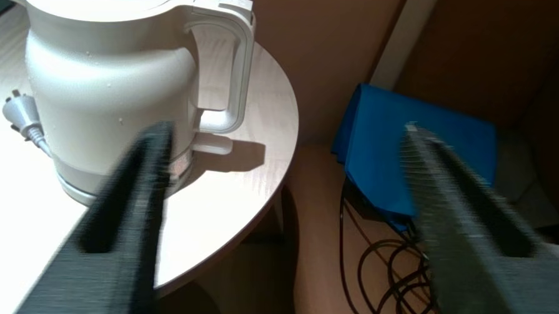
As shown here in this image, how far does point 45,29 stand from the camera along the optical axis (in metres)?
0.255

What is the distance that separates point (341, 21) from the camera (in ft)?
2.556

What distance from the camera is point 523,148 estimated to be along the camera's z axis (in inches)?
31.34

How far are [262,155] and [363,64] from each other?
0.501 metres

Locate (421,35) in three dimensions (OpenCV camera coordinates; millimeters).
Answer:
(271, -233, 777)

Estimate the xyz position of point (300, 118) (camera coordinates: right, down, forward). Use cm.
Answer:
(4.8, -9.0, 94.4)

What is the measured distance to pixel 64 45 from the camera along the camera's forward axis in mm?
256

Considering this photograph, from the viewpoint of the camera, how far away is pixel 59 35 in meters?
0.252

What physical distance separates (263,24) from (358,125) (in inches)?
10.43

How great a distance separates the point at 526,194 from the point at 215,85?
0.615 metres

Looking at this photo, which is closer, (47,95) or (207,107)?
(47,95)

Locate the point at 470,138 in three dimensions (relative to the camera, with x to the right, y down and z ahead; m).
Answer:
(0.368, -0.036, 0.794)

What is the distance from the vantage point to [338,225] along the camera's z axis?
2.462 feet

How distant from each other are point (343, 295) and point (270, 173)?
33.2 cm

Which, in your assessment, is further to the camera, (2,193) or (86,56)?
(2,193)

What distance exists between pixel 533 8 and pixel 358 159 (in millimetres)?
386

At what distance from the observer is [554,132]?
29.61 inches

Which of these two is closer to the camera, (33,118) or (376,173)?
(33,118)

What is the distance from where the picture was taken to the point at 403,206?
74.1 centimetres

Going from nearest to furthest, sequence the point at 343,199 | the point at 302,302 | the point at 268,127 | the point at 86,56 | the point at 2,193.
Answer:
the point at 86,56 < the point at 2,193 < the point at 268,127 < the point at 302,302 < the point at 343,199

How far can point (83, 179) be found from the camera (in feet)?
1.029

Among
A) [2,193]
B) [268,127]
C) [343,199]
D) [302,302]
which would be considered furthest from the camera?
[343,199]

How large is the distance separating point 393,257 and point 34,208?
1.854ft
